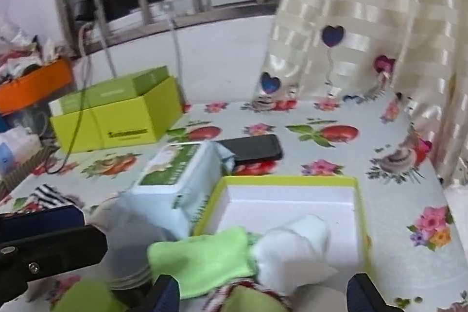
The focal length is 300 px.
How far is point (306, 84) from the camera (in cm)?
56.6
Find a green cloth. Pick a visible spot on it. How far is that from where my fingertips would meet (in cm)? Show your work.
Where the fingertips would meet: at (263, 283), depth ≈ 12.9 cm
Green cloth: at (203, 261), depth ≈ 23.3 cm
Ahead = object depth - fingertip depth = 23.3 - 12.9 = 10.4 cm
Right of the fingertips ≈ -4.7 cm
Down from the fingertips ≈ 1.2 cm
Total distance = sqrt(ahead^2 + right^2 + down^2) = sqrt(10.4^2 + (-4.7)^2 + 1.2^2) = 11.5 cm
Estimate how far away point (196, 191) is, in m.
0.295
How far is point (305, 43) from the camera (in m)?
0.500
